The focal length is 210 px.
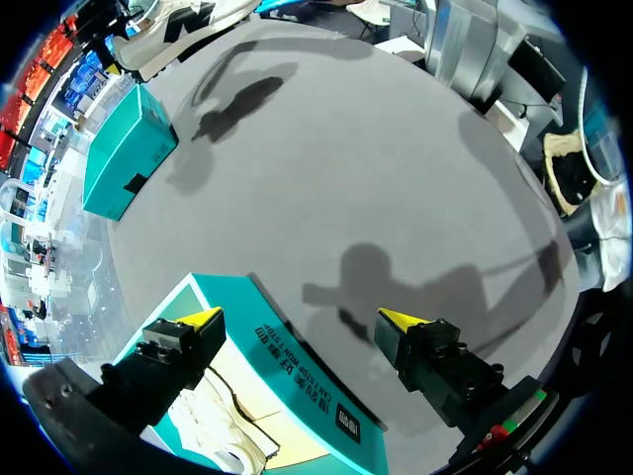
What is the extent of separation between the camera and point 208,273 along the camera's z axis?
33.5cm

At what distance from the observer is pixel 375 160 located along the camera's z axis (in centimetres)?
32.5

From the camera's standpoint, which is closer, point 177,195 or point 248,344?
point 248,344

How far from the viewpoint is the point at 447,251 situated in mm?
277

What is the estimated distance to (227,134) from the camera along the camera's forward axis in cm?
39.2

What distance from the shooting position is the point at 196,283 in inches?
7.23

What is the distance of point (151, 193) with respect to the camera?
0.41m

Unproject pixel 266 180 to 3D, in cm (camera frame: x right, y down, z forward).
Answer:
(-7.7, -9.8, 35.0)

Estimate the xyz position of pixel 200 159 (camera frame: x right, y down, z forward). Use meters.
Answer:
(-0.242, -0.169, 0.392)

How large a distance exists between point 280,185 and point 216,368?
34.7 centimetres

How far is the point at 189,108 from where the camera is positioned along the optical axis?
0.45 metres

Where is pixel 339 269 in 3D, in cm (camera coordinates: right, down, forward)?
(4.3, 4.7, 30.2)

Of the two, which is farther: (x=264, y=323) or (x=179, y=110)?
(x=179, y=110)

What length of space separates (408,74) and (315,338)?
599 mm

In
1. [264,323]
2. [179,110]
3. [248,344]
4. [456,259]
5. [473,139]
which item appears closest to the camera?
[248,344]

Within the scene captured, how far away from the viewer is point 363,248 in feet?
0.99

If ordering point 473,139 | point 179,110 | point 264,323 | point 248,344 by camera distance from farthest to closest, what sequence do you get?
point 179,110 → point 473,139 → point 264,323 → point 248,344

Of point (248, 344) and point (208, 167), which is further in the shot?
point (208, 167)

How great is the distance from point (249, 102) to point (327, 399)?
0.58 m

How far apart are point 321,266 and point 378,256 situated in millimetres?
85

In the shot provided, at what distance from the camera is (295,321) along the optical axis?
0.30 meters

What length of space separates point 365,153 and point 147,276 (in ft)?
1.69

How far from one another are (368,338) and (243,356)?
0.19 m
